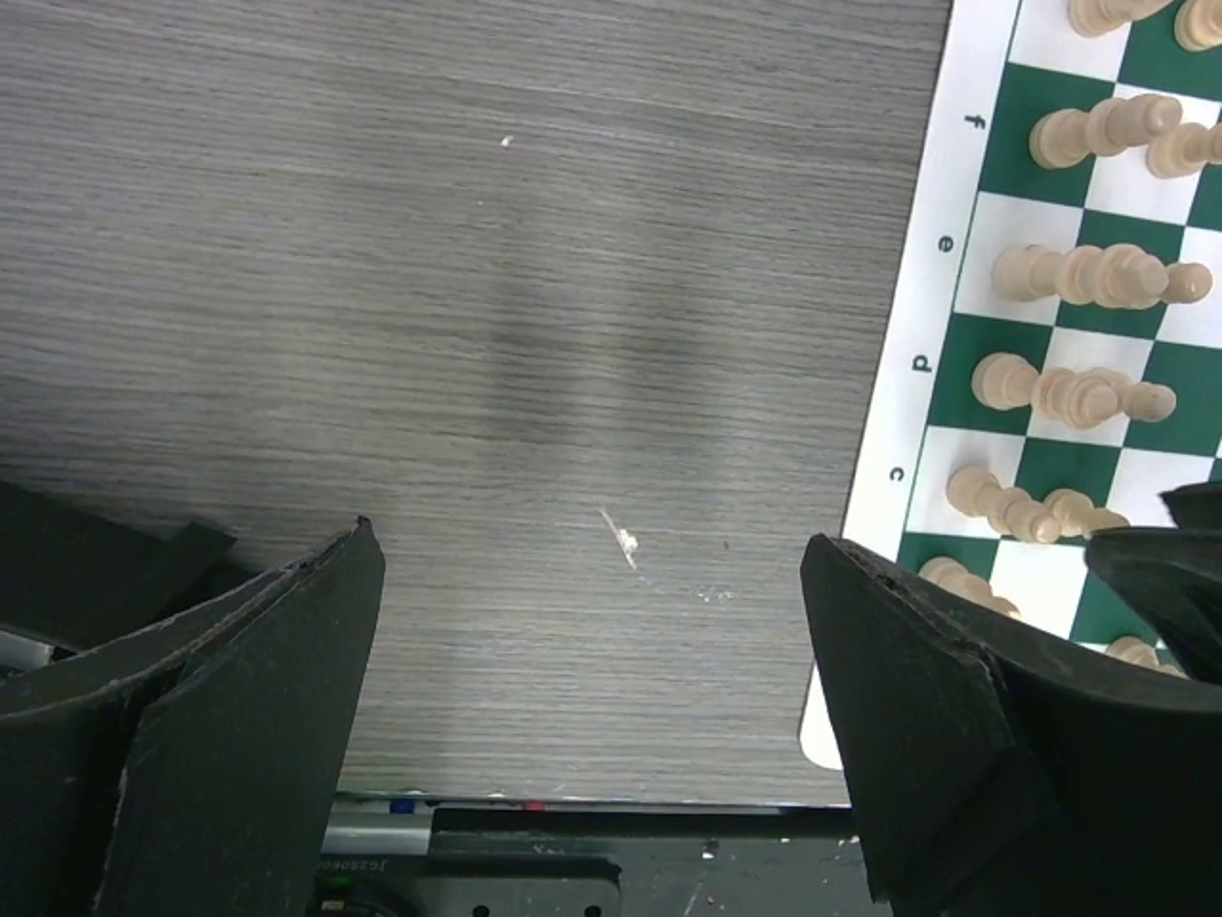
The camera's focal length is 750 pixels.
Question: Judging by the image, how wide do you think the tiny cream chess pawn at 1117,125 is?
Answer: About 1.5 cm, judging by the image.

